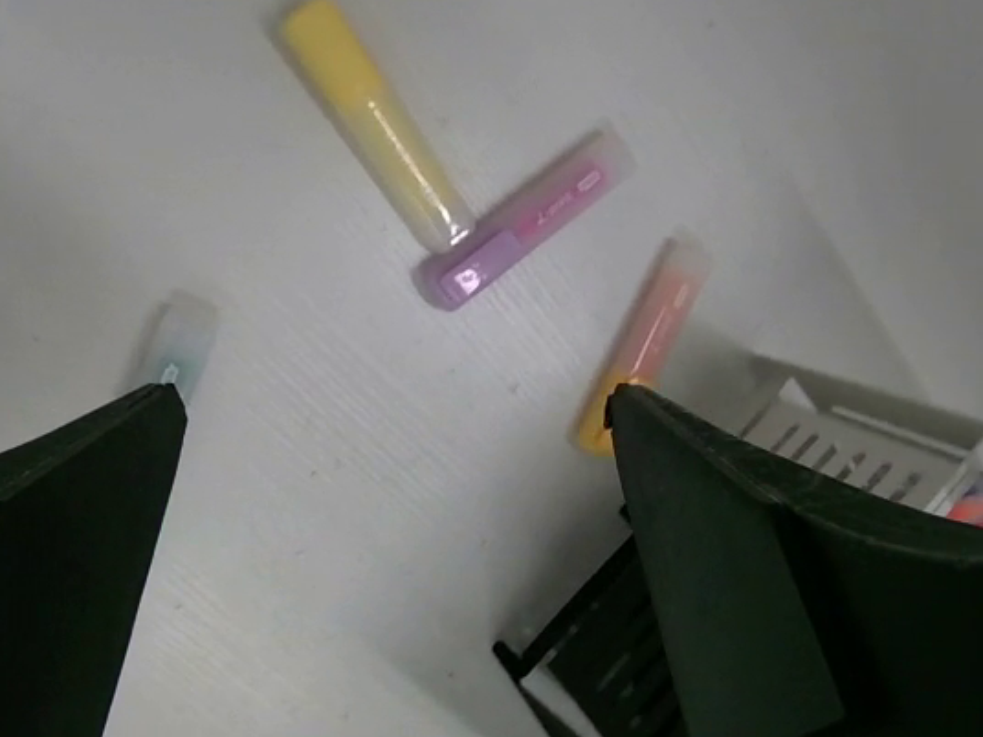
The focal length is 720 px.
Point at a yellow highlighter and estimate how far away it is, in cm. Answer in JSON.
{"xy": [338, 66], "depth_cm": 28.6}
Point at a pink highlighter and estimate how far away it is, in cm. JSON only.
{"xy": [598, 164], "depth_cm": 33.9}
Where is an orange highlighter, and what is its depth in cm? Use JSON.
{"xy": [684, 264], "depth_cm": 36.6}
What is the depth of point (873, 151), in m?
0.398
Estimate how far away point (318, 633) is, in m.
0.344
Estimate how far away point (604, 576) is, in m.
0.380
